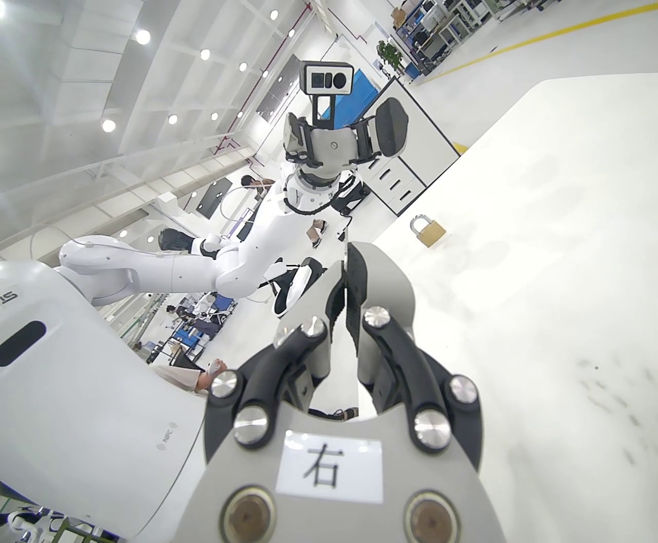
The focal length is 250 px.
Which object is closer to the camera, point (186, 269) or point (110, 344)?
point (110, 344)

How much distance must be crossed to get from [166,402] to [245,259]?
29.9 centimetres

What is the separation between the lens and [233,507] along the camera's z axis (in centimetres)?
5.4

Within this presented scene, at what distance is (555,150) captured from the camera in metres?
0.33

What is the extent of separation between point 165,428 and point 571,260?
1.840 feet

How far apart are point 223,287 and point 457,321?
0.49 metres

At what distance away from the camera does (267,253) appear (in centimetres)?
53.8

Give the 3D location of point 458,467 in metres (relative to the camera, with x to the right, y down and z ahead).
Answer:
(0.034, 0.055, 0.060)

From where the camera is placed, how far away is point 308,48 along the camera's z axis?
6.25 meters

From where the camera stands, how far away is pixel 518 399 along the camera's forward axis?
20.4 centimetres

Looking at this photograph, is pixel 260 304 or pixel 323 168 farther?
pixel 260 304

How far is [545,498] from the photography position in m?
0.15

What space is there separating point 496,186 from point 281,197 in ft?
1.23

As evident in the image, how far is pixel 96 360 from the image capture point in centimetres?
33.3

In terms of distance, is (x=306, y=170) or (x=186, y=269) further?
(x=186, y=269)

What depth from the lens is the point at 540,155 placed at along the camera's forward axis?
351 mm

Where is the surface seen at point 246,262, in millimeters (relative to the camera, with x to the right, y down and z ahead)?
(-184, 12, 554)

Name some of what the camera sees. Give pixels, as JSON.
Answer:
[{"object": "padlock", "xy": [427, 230]}]
